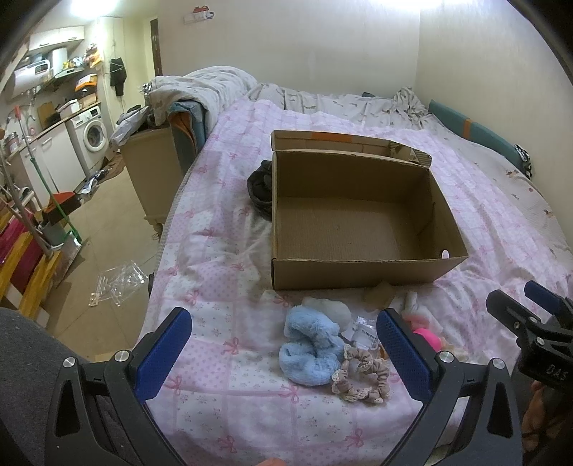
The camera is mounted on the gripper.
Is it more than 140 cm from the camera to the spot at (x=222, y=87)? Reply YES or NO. NO
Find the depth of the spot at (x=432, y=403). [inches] 1.6 in
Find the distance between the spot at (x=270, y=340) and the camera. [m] 0.246 m
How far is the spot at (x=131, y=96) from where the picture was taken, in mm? 2092 mm
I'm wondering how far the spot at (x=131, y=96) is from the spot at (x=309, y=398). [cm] 374.2 cm
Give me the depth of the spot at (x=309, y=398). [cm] 18.6 cm
